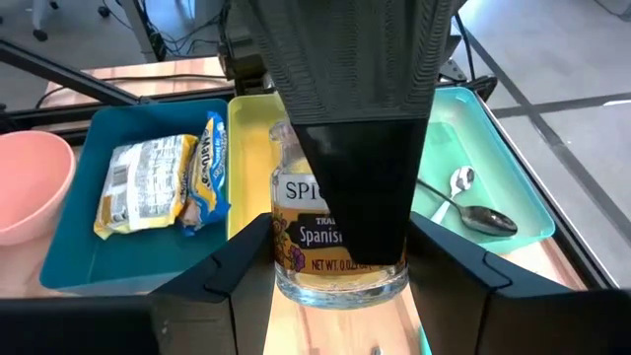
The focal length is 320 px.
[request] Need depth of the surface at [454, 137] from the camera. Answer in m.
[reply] 0.520
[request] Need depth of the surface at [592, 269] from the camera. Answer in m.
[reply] 0.388
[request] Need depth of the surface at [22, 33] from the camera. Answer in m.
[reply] 2.046
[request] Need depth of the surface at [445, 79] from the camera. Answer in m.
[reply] 0.578
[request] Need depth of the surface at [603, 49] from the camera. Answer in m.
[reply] 2.199
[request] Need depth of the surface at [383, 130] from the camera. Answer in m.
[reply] 0.067
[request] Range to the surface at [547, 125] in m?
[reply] 1.765
